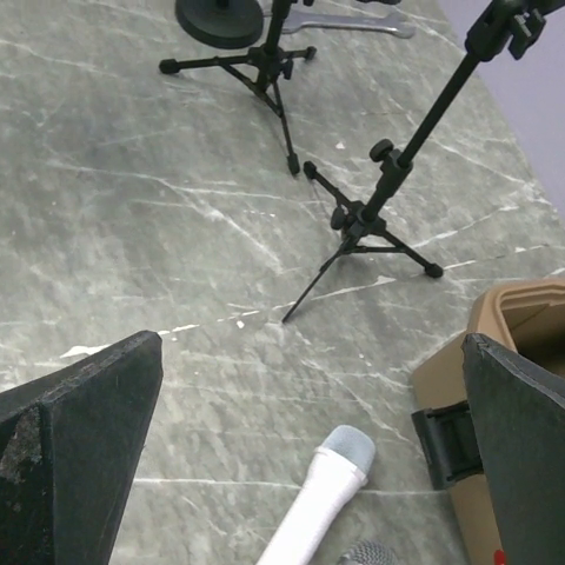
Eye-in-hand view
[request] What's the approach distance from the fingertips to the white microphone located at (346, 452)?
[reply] 78 mm
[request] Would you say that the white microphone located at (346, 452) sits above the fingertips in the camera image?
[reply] no
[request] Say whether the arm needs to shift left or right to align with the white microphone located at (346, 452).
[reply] right
